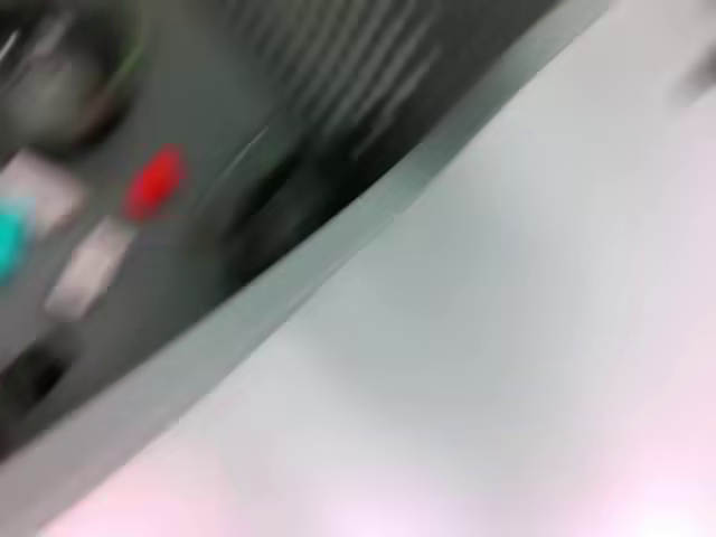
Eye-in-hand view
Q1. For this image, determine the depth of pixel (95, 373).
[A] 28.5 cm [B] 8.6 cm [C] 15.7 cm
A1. A

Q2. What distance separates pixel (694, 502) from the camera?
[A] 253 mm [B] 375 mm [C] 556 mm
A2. B

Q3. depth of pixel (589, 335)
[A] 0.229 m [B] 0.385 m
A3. B

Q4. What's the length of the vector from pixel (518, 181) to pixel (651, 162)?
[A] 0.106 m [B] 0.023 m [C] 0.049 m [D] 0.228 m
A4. A

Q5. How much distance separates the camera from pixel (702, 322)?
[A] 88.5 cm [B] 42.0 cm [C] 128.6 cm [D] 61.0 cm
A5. B

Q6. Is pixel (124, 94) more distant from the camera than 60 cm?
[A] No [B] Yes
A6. A

